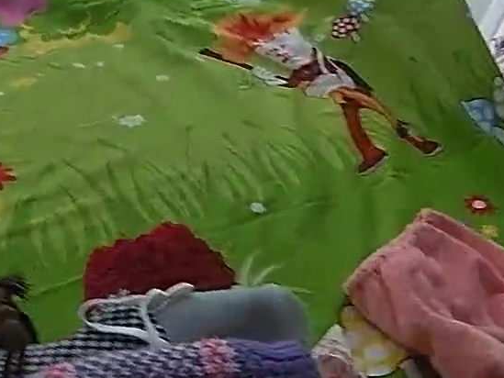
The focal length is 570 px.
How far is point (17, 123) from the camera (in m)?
0.391
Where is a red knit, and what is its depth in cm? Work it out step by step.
Position in the image: (155, 256)
Edges: (84, 266), (220, 253)
Size in the image = sqrt((220 - 84)^2 + (266 - 253)^2) = 137 px
Physical size ≈ 7.3 cm
Depth = focal length * physical size / size in the image = 570 * 7.3 / 137 = 30.4 cm
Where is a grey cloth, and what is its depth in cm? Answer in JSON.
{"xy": [238, 311], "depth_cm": 25.6}
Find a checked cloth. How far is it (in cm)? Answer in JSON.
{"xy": [109, 329], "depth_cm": 20.3}
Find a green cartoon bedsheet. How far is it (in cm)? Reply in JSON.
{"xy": [54, 137], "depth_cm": 39.1}
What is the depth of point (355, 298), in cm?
35.9
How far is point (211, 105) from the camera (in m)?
0.468
